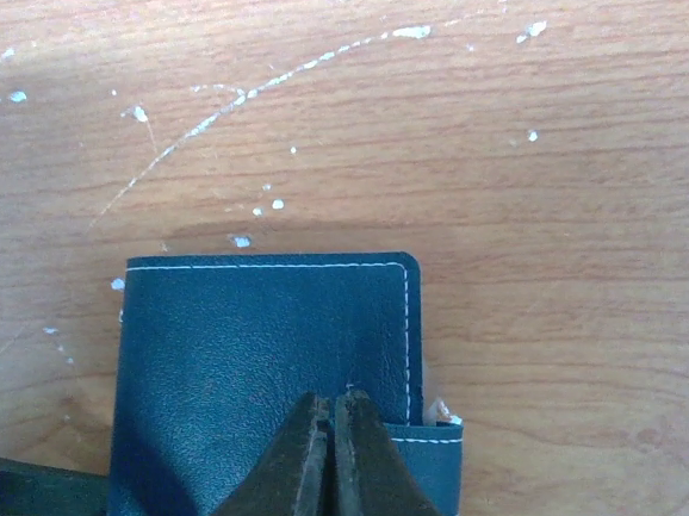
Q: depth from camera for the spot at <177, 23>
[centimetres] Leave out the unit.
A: 15.3
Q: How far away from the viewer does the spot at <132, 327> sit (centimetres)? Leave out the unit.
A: 11.5
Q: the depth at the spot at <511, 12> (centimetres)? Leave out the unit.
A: 13.6
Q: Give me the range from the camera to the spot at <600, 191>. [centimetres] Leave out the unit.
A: 12.5
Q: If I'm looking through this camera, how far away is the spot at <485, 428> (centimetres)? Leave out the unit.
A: 12.0
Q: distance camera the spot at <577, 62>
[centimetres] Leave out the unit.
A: 13.1
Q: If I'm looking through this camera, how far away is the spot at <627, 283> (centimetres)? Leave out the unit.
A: 12.0
